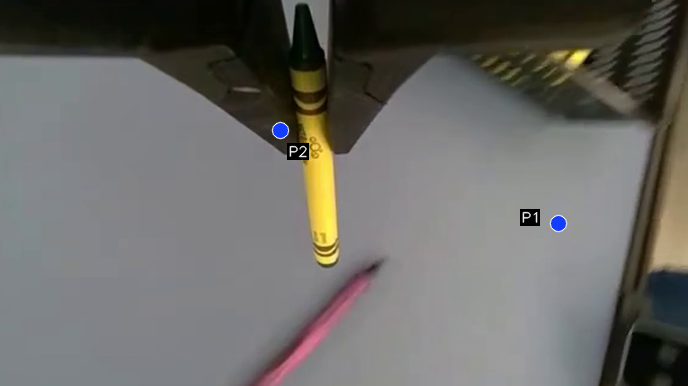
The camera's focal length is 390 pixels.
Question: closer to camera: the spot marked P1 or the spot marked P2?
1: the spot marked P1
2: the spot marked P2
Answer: 2

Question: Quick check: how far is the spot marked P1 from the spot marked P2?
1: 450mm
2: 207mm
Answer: 2

